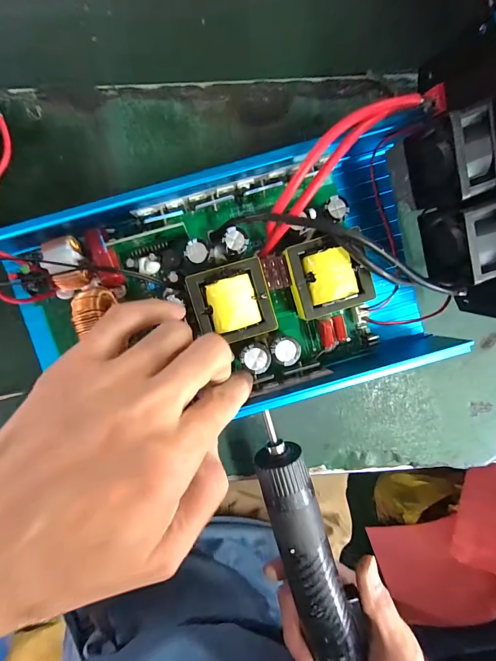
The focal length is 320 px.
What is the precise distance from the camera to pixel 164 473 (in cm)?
11.6

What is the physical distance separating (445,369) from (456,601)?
989 mm

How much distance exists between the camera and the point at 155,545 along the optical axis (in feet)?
0.393

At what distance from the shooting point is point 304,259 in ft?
0.613

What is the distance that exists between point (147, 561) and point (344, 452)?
173 millimetres

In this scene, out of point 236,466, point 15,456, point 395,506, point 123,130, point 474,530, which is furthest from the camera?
point 395,506

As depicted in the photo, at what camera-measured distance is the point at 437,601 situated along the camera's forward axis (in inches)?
34.39

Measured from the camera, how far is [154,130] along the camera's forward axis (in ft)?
0.696

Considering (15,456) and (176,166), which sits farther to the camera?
(176,166)

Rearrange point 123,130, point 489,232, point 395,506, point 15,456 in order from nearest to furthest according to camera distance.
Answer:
1. point 15,456
2. point 489,232
3. point 123,130
4. point 395,506

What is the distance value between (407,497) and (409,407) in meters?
0.828

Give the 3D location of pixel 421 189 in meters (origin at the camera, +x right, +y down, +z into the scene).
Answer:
(0.095, -0.078, 0.185)

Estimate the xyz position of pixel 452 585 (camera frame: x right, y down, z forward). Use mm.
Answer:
(531, 668, 872)

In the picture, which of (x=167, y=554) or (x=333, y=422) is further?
(x=333, y=422)

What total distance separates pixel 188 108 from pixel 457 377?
0.271 metres

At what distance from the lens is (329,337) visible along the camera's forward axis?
20.1 centimetres

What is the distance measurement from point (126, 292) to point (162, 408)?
108 mm

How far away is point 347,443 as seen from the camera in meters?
0.250

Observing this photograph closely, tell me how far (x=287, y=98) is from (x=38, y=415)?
23.8cm

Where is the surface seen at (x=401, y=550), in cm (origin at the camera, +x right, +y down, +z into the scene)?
(42.1, 61.2, 91.7)

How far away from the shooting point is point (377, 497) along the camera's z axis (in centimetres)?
103.8

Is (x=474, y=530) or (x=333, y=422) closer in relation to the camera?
(x=333, y=422)

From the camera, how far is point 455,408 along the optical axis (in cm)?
25.5
